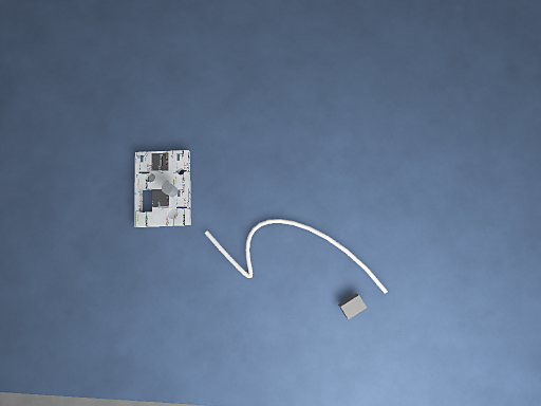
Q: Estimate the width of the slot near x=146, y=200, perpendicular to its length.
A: 2.0 cm
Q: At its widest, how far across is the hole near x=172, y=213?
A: 1.7 cm
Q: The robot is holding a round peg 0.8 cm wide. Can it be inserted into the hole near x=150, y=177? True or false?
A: true
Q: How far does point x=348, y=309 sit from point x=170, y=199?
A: 32.8 cm
